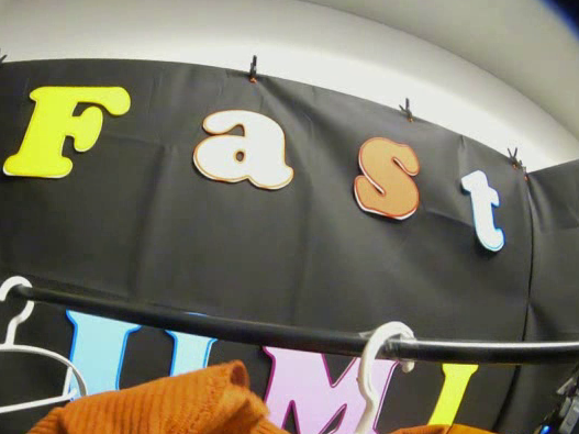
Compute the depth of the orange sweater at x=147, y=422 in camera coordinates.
about 8.6 centimetres
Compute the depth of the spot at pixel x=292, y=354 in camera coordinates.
about 67.9 centimetres
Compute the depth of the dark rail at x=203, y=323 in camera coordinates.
about 24.7 centimetres
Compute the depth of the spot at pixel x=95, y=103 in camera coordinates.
about 78.3 centimetres
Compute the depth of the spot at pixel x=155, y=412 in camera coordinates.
about 9.2 centimetres
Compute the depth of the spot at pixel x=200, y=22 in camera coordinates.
about 139.4 centimetres
